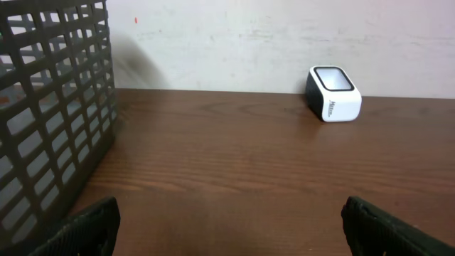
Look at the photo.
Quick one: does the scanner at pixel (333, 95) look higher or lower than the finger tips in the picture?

higher

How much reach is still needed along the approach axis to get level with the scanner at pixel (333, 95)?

37.4 cm

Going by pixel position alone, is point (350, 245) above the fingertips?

no

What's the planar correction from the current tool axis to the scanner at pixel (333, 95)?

20.9 cm right / 7.2 cm down

